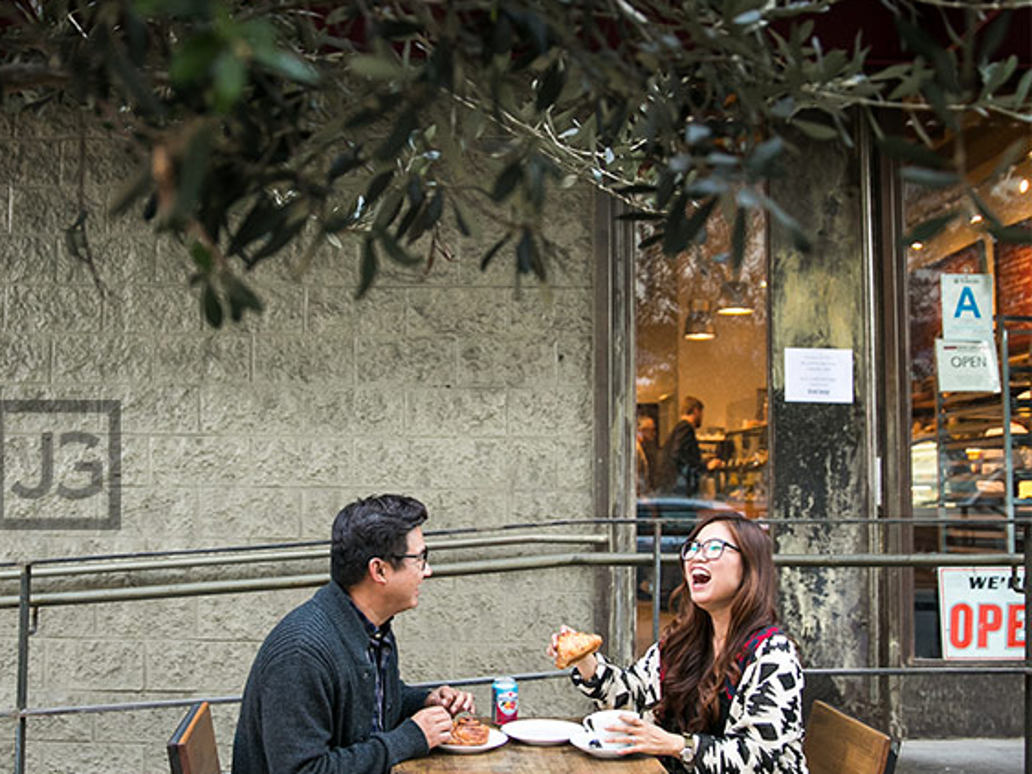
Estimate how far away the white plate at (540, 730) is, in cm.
373.4
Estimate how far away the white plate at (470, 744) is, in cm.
353.5
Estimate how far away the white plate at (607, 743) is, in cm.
349.6
